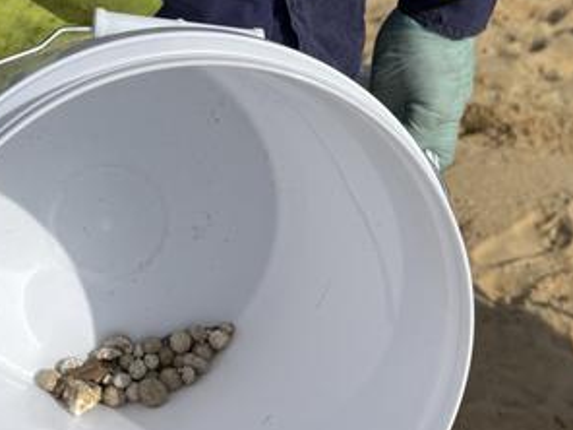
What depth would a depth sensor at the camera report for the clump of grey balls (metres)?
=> 1.33 m
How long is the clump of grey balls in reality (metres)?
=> 0.12 m
